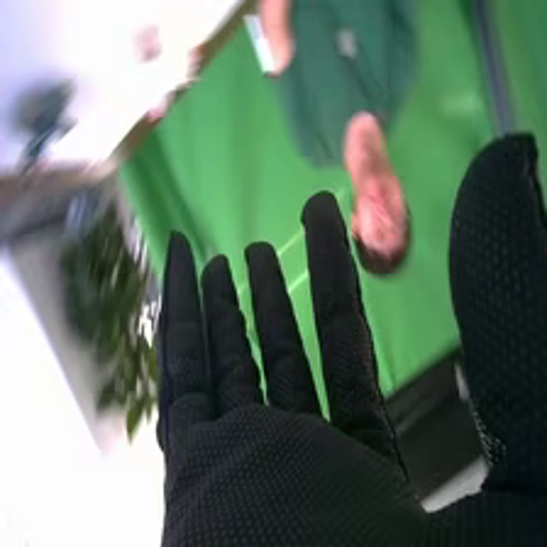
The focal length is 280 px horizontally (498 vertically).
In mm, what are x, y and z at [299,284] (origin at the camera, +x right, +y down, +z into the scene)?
(111, 35, 1329)

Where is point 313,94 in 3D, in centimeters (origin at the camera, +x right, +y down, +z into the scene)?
(11.1, -29.3, 80.8)

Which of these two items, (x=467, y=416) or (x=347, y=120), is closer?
(x=347, y=120)

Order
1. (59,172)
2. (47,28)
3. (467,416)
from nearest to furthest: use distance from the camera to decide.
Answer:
(47,28), (59,172), (467,416)

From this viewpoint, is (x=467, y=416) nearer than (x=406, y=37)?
No

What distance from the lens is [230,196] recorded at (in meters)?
1.27

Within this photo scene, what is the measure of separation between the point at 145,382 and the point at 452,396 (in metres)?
2.69

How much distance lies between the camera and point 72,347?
2328mm

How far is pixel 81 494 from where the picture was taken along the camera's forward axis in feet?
7.55

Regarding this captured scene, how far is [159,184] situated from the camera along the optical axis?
128.7cm

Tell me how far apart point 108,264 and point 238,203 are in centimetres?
181.3

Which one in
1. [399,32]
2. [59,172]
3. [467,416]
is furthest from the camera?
[467,416]

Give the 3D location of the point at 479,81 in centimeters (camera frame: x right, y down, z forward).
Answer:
(84.9, -44.5, 113.9)

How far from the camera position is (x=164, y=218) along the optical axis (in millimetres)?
1310

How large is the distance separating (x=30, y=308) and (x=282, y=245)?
2117 mm

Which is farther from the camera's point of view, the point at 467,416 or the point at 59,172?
the point at 467,416

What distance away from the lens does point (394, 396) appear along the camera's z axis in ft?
8.30

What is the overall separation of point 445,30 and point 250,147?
0.83m

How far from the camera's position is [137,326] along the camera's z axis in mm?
2553

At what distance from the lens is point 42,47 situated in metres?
0.17

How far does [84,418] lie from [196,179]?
1.86m

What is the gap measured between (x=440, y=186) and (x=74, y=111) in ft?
4.30

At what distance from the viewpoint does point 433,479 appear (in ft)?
6.55
